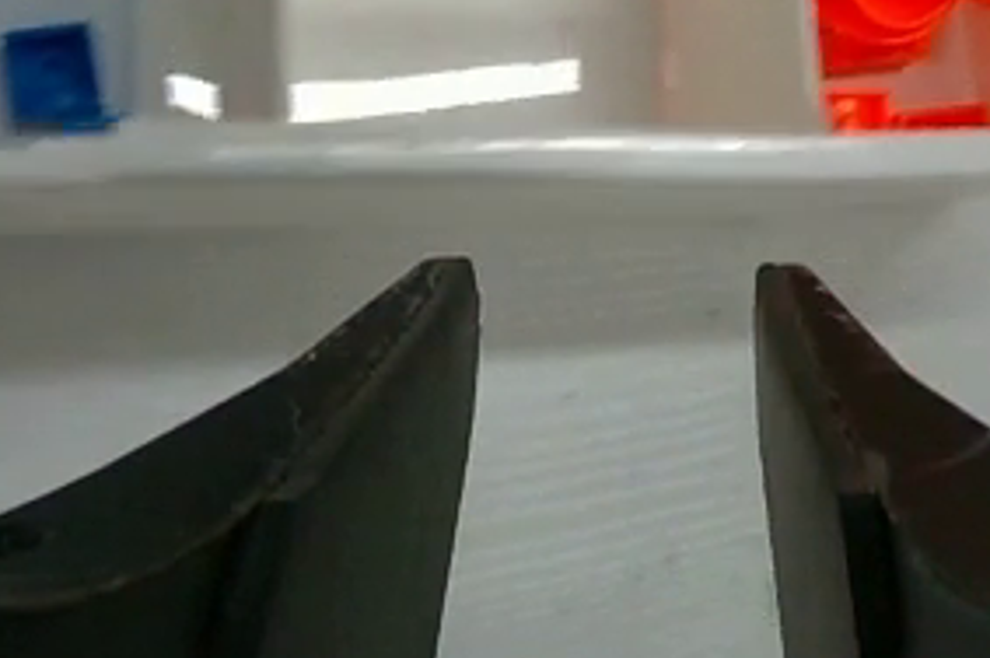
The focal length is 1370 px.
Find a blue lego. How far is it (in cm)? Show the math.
Location: (54, 89)
Endpoints: (5, 91), (97, 73)
Size in the image = sqrt((97 - 5)^2 + (91 - 73)^2) = 94 px
Actual size ≈ 1.6 cm
Distance from the camera = focal length * actual size / size in the image = 1370 * 1.6 / 94 = 23.3 cm
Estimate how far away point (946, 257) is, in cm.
31.4
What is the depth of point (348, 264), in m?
0.27
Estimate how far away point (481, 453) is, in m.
0.27
